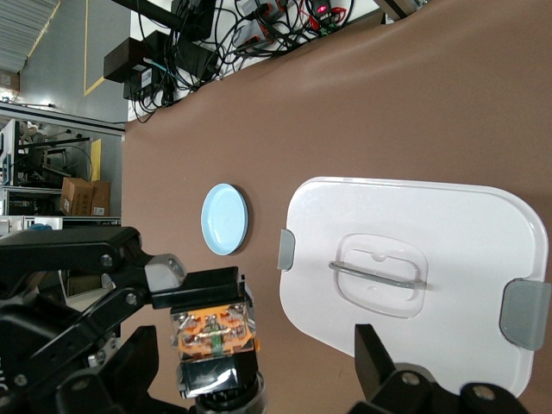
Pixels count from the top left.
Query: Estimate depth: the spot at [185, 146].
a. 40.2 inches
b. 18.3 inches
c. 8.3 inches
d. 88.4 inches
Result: a.
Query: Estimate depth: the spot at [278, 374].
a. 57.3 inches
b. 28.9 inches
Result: b.
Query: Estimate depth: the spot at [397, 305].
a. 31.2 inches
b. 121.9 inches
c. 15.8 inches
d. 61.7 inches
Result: c.
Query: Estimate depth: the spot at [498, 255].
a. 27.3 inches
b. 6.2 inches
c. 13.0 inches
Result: c.
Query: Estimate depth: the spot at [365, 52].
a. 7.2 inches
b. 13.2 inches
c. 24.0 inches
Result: c.
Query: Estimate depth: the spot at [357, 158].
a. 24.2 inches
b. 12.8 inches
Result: a.
